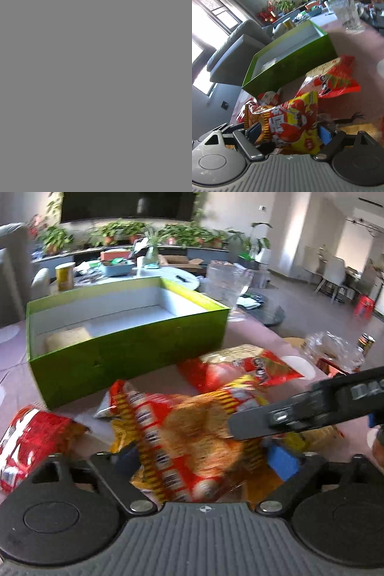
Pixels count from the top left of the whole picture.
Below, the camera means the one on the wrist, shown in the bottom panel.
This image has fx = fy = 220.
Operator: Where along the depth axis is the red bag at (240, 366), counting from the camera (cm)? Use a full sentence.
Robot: Measured from the camera, the red bag at (240, 366) is 24.2 cm away.
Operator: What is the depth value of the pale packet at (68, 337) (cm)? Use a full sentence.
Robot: The pale packet at (68, 337) appears at a camera distance of 28.8 cm.
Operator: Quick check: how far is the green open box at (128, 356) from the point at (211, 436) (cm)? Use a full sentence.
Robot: Taking depth into account, the green open box at (128, 356) and the point at (211, 436) are 15.2 cm apart.
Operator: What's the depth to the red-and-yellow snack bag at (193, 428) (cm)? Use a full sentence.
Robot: Looking through the camera, the red-and-yellow snack bag at (193, 428) is about 15.3 cm away.
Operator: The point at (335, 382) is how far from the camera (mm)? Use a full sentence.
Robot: The point at (335, 382) is at a depth of 83 mm.
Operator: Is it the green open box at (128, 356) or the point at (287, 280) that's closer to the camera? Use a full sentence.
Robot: Of the green open box at (128, 356) and the point at (287, 280), the lower depth value goes to the green open box at (128, 356).
